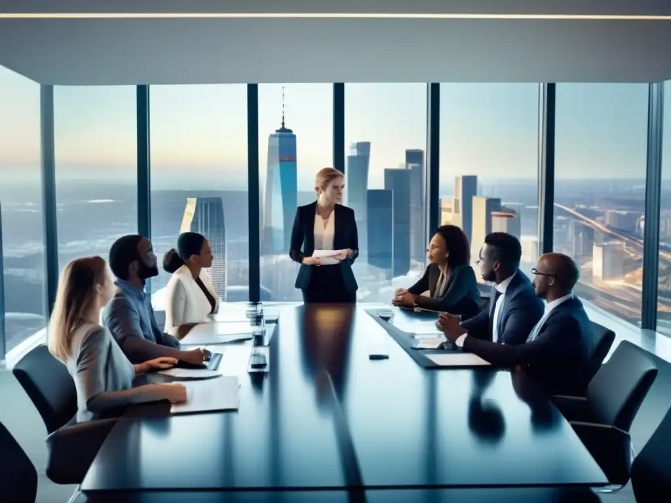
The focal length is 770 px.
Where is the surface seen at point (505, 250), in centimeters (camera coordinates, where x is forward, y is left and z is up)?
(399, -88, 1)

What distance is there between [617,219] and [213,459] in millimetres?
6848

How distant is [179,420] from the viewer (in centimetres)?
258

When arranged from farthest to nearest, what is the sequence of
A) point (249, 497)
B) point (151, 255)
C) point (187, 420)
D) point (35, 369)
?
point (151, 255), point (35, 369), point (187, 420), point (249, 497)

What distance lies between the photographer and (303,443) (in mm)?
2355

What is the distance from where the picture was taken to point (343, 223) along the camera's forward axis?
220 inches

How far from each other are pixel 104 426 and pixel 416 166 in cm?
555

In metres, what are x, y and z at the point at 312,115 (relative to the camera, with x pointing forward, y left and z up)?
(7.80, 0.23, 1.37)

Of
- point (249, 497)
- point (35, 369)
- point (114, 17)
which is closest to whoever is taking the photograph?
point (249, 497)

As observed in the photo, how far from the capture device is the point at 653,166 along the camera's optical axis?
7.94 meters

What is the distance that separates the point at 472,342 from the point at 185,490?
1832mm

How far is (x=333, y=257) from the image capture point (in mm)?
5402

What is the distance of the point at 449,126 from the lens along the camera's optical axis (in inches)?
310

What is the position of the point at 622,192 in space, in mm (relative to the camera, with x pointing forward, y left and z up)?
(8102, -3005, 620)

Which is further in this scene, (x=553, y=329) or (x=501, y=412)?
(x=553, y=329)

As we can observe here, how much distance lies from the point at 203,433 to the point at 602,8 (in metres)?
3.37

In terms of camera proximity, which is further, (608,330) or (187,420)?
(608,330)

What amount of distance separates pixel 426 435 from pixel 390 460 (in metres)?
0.25

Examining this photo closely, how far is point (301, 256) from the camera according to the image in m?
5.48

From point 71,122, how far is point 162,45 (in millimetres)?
2728

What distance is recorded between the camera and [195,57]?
6004 mm

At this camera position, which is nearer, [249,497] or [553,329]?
[249,497]

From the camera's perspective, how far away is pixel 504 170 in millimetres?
8039
